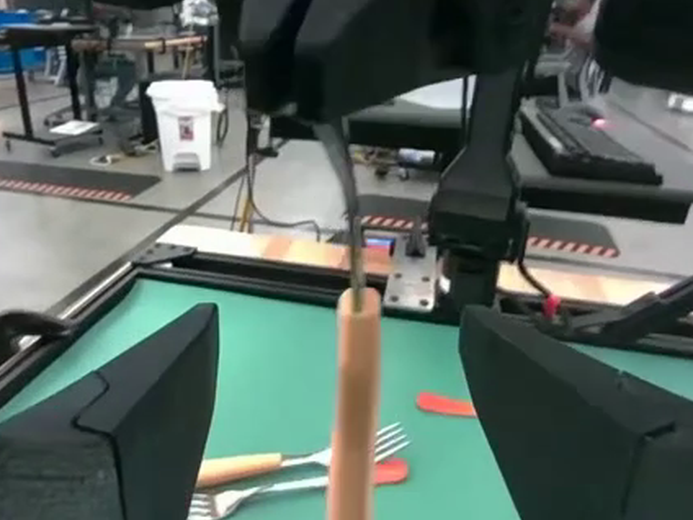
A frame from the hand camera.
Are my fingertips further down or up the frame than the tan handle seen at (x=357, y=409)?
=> Up
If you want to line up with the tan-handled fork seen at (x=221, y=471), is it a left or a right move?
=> Left
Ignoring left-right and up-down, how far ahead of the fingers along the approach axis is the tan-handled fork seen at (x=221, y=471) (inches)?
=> 7.1 in
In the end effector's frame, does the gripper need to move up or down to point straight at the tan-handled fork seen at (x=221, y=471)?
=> Down
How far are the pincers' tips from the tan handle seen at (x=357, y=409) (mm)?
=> 20 mm
